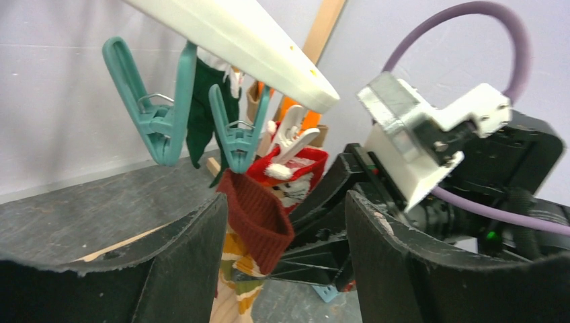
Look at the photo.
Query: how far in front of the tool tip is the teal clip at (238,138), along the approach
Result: 0.05 meters
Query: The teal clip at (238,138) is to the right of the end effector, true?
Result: No
